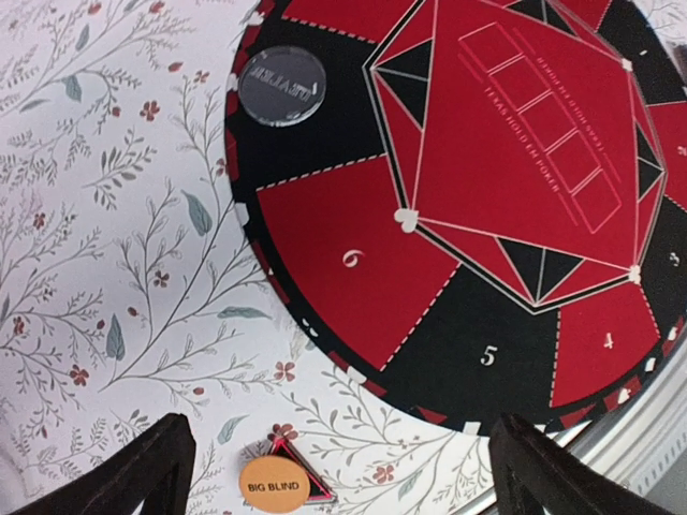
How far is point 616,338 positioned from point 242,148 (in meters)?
0.323

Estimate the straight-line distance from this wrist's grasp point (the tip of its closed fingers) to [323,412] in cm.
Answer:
14.4

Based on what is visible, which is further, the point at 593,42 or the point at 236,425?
the point at 593,42

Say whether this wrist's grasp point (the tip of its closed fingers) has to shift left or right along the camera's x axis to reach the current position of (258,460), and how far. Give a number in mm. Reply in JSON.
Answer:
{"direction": "left", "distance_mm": 55}

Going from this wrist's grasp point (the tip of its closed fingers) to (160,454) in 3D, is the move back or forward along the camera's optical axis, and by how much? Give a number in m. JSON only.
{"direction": "back", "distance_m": 0.019}

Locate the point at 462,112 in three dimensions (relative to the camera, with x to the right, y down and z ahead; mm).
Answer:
(86, -100, 238)

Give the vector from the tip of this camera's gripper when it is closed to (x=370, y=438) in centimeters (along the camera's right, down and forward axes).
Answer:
(2.0, 7.4, 13.4)

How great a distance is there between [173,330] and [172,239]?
0.202 feet

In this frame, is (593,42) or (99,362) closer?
(99,362)

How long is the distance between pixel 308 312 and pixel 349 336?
0.030 meters

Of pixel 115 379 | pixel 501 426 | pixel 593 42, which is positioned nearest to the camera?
pixel 501 426

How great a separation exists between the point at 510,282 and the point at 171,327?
233 millimetres

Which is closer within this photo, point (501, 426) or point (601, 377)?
point (501, 426)

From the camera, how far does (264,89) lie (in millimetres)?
226

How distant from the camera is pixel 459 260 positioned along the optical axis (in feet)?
0.765

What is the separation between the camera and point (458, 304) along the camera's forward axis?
9.12 inches

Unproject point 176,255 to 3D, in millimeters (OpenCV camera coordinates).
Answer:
(-110, 2, 228)

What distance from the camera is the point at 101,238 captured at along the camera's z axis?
0.742ft

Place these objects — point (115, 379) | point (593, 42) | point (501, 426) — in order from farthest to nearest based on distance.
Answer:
point (593, 42) → point (115, 379) → point (501, 426)

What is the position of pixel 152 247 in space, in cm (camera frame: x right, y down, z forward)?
(-12.8, -0.4, 22.8)

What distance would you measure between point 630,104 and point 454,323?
10.58 inches

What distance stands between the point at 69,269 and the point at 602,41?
0.507 m

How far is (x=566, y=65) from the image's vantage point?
245 millimetres

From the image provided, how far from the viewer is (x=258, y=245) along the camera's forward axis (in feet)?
0.750

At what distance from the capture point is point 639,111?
0.248 meters

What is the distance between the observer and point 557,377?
0.232m

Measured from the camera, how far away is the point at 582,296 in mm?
236
